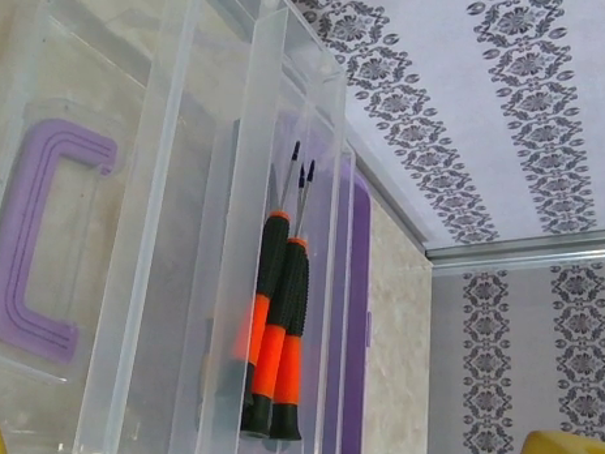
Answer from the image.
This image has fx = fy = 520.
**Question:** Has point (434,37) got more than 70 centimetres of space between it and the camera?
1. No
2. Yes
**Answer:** 1

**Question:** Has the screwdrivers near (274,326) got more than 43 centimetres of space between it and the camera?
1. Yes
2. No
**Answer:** 2

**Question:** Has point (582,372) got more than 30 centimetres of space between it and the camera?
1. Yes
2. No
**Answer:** 1

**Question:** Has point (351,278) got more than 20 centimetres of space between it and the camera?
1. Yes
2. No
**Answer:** 1

